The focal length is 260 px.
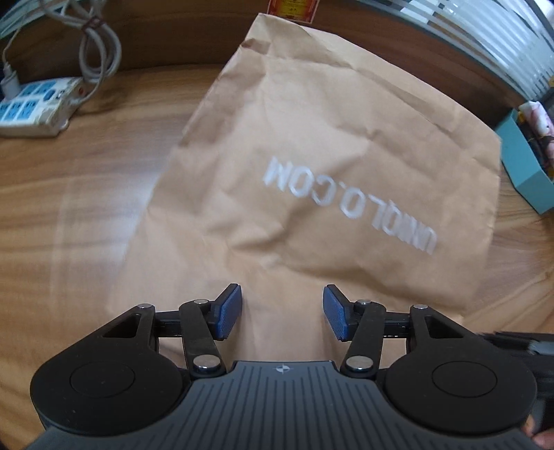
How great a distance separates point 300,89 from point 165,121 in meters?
0.177

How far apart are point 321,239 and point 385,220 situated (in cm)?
4.5

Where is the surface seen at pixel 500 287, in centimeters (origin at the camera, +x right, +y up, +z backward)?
(35.7, -9.6, -30.7)

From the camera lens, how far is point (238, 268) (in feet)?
0.537

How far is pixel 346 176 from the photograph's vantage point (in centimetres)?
16.2

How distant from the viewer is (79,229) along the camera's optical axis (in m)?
0.192

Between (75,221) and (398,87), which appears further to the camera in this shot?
(75,221)

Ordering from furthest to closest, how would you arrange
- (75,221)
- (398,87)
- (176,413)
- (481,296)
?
(481,296), (75,221), (398,87), (176,413)

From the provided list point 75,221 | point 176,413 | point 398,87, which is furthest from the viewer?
point 75,221

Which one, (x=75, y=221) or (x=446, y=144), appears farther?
(x=75, y=221)

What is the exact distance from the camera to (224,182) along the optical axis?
0.555 feet

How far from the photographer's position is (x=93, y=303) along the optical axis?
0.571 feet

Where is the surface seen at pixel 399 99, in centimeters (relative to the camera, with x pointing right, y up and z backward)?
(8.6, 9.6, -16.1)

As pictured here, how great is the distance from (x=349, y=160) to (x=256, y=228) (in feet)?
0.246

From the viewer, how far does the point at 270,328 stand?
0.156 meters

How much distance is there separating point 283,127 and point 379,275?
0.394 feet

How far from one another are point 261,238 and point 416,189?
0.112 metres

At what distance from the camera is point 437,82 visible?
36.4cm

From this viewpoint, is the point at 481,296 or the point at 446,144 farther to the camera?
the point at 481,296

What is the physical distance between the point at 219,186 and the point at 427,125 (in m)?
0.158

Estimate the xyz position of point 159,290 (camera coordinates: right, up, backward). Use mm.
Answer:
(-84, -41, -158)

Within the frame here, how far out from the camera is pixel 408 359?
0.061 m

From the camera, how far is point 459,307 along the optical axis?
0.168m
